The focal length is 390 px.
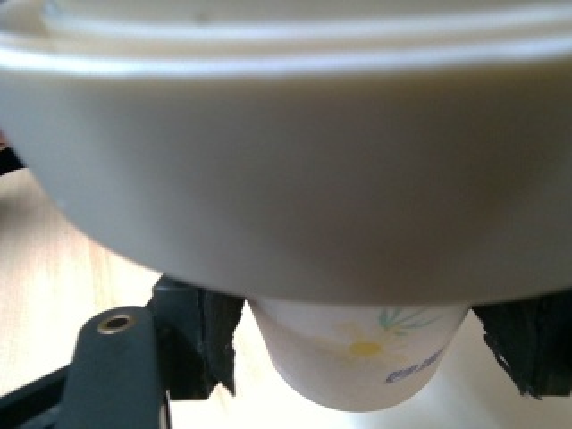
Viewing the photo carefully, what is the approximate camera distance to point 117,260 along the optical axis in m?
0.291

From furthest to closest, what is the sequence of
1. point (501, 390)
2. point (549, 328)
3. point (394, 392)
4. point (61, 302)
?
1. point (61, 302)
2. point (501, 390)
3. point (394, 392)
4. point (549, 328)

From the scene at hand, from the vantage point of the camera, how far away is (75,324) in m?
0.247

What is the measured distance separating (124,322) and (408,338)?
0.051m

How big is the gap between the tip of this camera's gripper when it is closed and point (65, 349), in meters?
0.202

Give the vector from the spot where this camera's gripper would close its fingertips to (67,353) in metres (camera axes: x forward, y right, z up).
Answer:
(0.120, -0.143, -0.070)

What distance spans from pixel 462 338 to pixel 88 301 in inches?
9.07

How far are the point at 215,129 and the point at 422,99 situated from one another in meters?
0.020

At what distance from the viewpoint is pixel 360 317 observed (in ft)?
0.213

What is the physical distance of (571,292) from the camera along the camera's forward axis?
0.063m

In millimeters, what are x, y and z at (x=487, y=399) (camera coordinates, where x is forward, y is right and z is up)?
(177, 97, -89)

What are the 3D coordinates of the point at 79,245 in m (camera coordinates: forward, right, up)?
(0.307, -0.155, -0.024)

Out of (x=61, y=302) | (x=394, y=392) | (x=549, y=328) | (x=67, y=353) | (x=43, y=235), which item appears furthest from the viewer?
(x=43, y=235)

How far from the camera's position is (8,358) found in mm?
233

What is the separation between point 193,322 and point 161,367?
1.0cm

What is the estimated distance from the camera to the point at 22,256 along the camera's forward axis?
30.5 centimetres

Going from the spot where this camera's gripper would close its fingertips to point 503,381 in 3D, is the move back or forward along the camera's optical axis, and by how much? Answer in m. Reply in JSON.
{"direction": "forward", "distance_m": 0.073}

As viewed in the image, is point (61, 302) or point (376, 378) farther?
point (61, 302)

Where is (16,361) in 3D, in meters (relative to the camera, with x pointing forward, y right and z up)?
(0.230, -0.150, -0.083)

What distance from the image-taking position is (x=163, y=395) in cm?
5.6

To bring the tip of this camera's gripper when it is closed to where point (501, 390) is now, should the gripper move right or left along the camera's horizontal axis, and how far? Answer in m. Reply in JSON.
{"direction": "right", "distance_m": 0.087}

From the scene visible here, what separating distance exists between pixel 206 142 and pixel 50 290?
0.926ft

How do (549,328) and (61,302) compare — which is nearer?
(549,328)

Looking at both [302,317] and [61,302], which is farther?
[61,302]

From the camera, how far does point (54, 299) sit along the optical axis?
26.6cm

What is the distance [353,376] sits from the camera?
8.2 centimetres
